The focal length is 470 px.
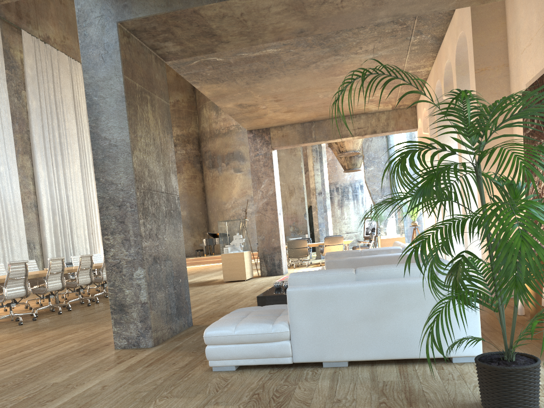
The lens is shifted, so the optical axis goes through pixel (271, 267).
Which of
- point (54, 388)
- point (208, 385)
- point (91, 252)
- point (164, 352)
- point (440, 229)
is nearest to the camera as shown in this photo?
point (440, 229)

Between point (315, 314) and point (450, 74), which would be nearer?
point (315, 314)

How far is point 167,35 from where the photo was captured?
498 centimetres

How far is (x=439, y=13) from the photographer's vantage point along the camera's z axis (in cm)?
639

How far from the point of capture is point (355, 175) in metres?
25.0

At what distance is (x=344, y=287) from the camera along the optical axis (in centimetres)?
342

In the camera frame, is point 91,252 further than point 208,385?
Yes

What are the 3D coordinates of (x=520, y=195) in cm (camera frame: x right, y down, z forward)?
(129, -37, 243)

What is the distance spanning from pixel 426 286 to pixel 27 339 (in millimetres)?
5117

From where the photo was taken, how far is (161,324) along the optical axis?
16.5 ft

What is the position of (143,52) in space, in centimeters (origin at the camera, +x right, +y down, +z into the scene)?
(-141, -235, 512)

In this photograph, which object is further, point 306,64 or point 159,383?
point 306,64

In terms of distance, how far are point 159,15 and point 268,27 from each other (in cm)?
117

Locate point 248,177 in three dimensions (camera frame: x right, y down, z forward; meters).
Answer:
(-1.32, -4.99, 26.06)

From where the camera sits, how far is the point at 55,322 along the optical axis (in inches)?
291

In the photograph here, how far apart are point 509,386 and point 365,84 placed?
8.13m

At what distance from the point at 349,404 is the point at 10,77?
16.7 metres

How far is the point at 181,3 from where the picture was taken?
4.46 m

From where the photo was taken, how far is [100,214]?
15.8ft

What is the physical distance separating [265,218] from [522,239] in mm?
10526

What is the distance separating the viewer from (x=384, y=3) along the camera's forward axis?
473 centimetres

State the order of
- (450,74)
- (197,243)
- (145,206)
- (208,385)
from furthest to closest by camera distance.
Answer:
(197,243)
(450,74)
(145,206)
(208,385)

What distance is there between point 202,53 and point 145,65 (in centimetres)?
77
